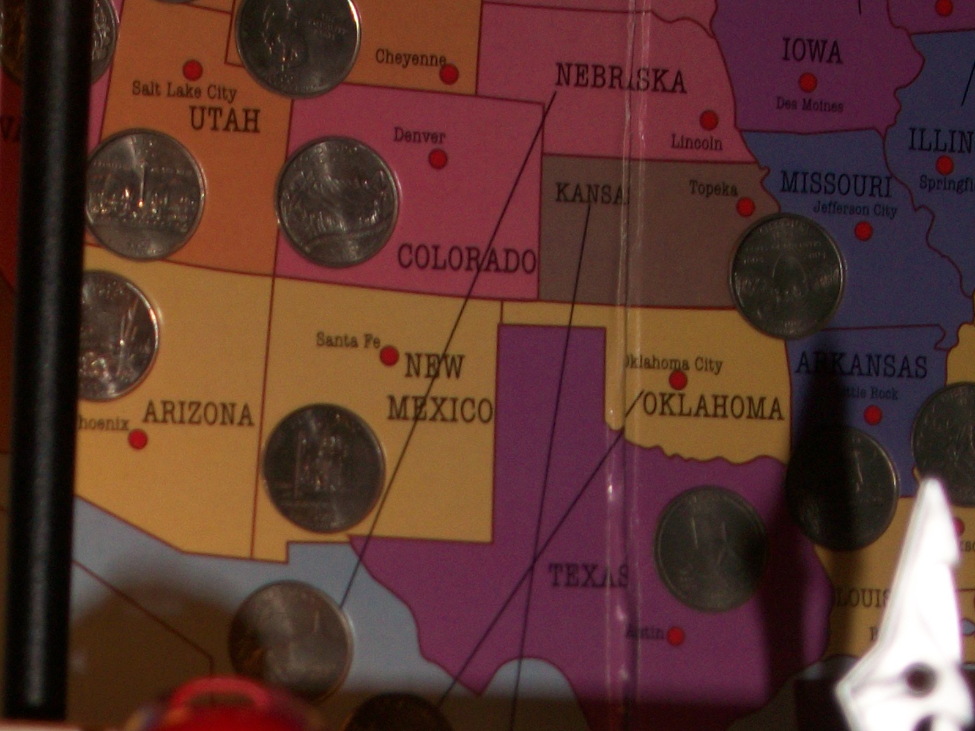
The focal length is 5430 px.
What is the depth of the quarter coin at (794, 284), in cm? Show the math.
Edges: (787, 213), (787, 340)
Real span ≈ 2.5 cm
Apparent span = 340 − 213 = 127 px
Depth = focal length × real span / apparent span = 5430 × 2.5 / 127 = 106.9 cm
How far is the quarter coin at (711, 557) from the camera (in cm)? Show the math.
Edges: (713, 485), (713, 613)
Real span ≈ 2.4 cm
Apparent span = 613 − 485 = 128 px
Depth = focal length × real span / apparent span = 5430 × 2.4 / 128 = 101.8 cm
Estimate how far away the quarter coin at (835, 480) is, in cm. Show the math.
Edges: (841, 425), (841, 551)
Real span ≈ 2.4 cm
Apparent span = 551 − 425 = 126 px
Depth = focal length × real span / apparent span = 5430 × 2.4 / 126 = 103.4 cm
